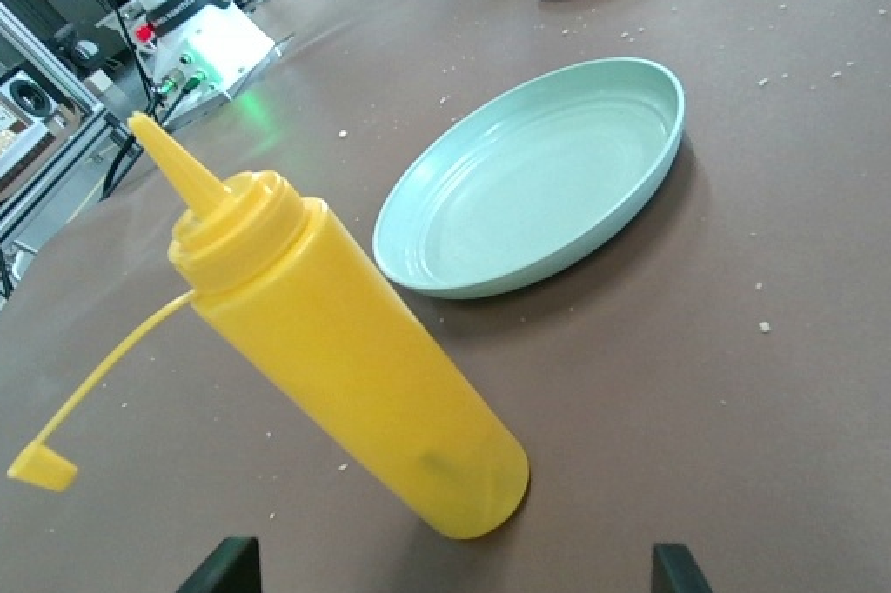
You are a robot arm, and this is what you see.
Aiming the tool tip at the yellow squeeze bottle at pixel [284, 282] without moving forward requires 1.9 inches left and 2.6 inches up.
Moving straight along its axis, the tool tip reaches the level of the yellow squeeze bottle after 0.8 inches.
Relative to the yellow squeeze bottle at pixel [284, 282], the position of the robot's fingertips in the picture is lower.
